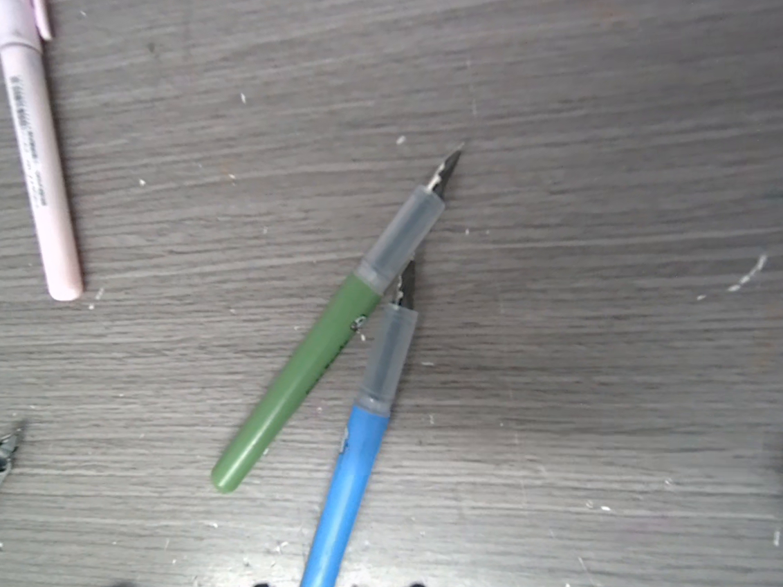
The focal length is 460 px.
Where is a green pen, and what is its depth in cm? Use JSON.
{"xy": [391, 252], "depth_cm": 13.7}
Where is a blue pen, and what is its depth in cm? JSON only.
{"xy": [373, 404], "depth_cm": 13.9}
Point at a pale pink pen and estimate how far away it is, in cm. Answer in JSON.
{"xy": [13, 18], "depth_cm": 15.8}
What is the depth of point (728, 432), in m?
0.128
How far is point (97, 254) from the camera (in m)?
0.167
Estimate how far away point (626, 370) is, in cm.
13.3
